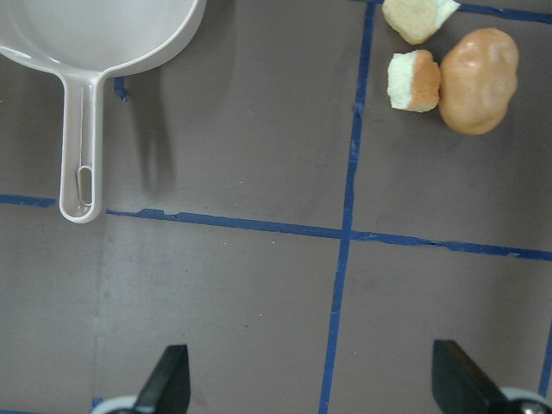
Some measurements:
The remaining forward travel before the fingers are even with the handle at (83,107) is 0.192 meters.
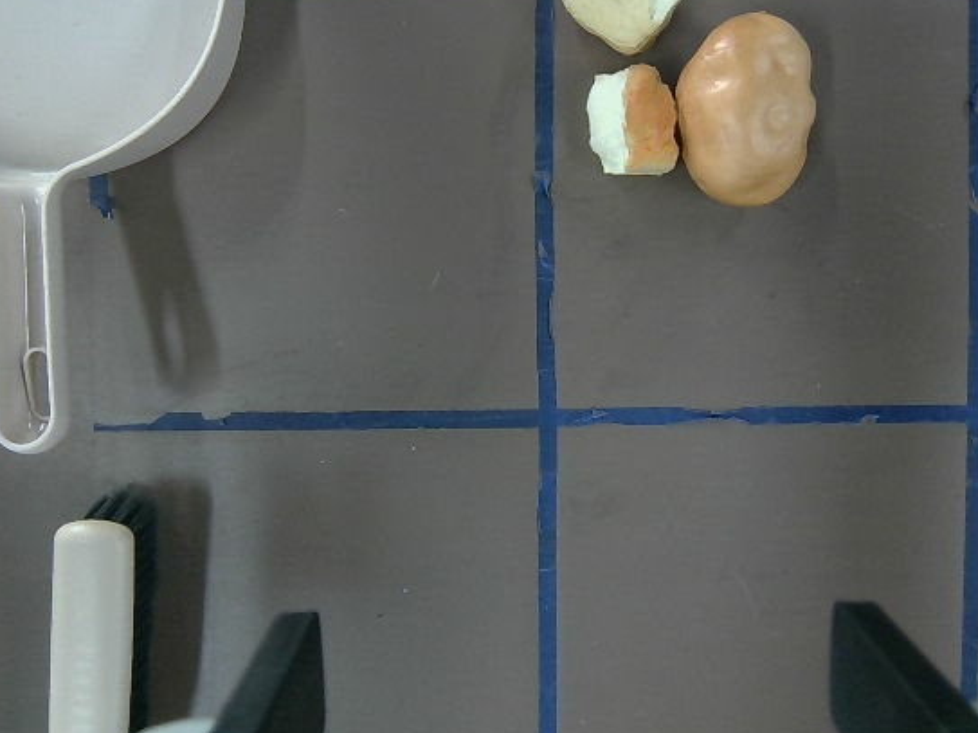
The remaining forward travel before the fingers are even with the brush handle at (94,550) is 0.241 meters.
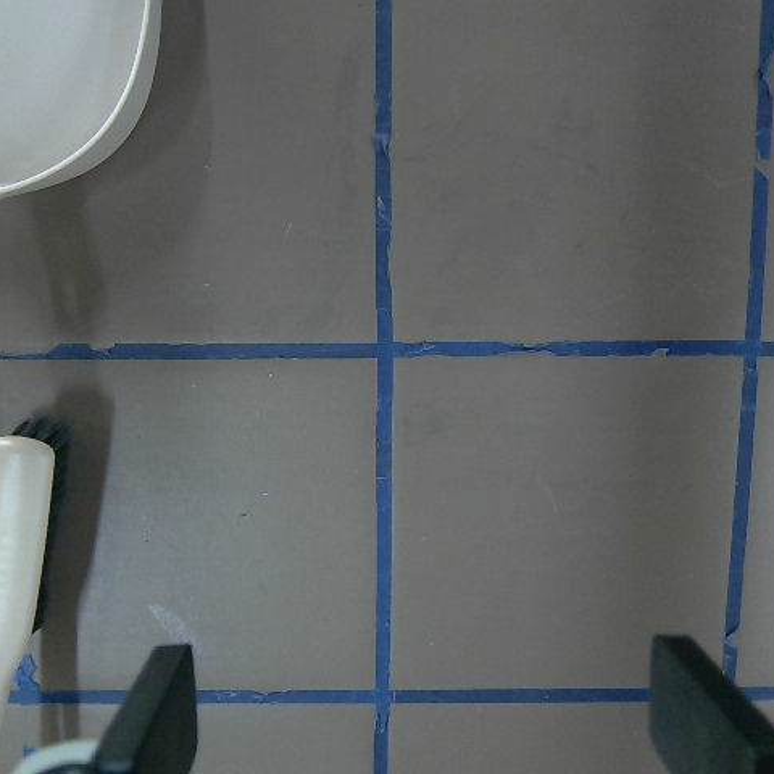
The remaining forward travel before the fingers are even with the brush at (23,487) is 0.279 meters.
